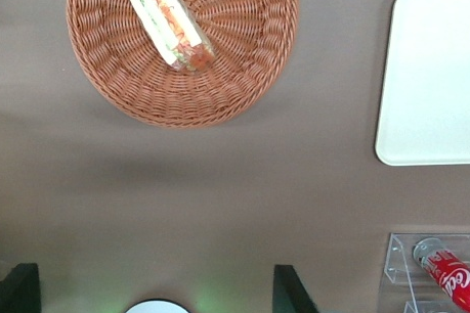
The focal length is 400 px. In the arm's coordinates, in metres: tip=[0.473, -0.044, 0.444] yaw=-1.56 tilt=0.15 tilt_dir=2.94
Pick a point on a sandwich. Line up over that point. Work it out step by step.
Sandwich: at (169, 19)
Going straight down, the gripper lands at: (188, 87)
Error right in the image ≈ -0.019 m
Error up in the image ≈ 0.095 m
Image right, in the arm's axes = (cos(yaw), sin(yaw)) = (cos(-1.56), sin(-1.56)) = (0.011, -1.000)
Image up, in the arm's axes = (-sin(yaw), cos(yaw)) = (1.000, 0.011)
Move = error right × image right + error up × image up = -0.019 × (0.011, -1.000) + 0.095 × (1.000, 0.011) = (0.095, 0.020) m
Goal = tip + move = (0.473, -0.044) + (0.095, 0.020) = (0.568, -0.024) m
Length of the move = √(0.095² + 0.020²) = 0.097 m
Already lined up (within 0.02 m)? 0.097 ≥ 0.02, so no
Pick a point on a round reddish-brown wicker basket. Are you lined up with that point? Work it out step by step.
Round reddish-brown wicker basket: at (238, 66)
Going straight down, the gripper lands at: (188, 87)
Error right in the image ≈ 0.070 m
Error up in the image ≈ 0.030 m
Image right, in the arm's axes = (cos(yaw), sin(yaw)) = (cos(-1.56), sin(-1.56)) = (0.011, -1.000)
Image up, in the arm's axes = (-sin(yaw), cos(yaw)) = (1.000, 0.011)
Move = error right × image right + error up × image up = 0.070 × (0.011, -1.000) + 0.030 × (1.000, 0.011) = (0.031, -0.070) m
Goal = tip + move = (0.473, -0.044) + (0.031, -0.070) = (0.504, -0.114) m
Length of the move = √(0.031² + (-0.070)²) = 0.077 m
Lined up (within 0.02 m)? 0.077 ≥ 0.02, so no
